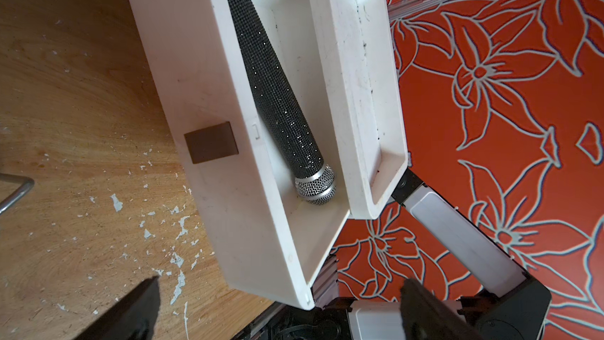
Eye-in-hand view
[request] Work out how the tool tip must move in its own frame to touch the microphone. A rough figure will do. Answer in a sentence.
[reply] 0 cm to the right, 3 cm up and 16 cm forward to get there.
